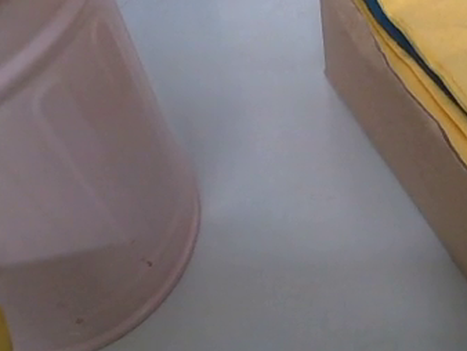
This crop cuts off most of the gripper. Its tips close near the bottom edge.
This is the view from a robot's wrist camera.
What's the move from fingertips to the pink cup @ (10, 169), per gripper axis?
A: 5.4 centimeters to the right / 1.8 centimeters up / 2.6 centimeters forward B: 5.4 centimeters to the left / 1.8 centimeters up / 2.6 centimeters forward
=> B
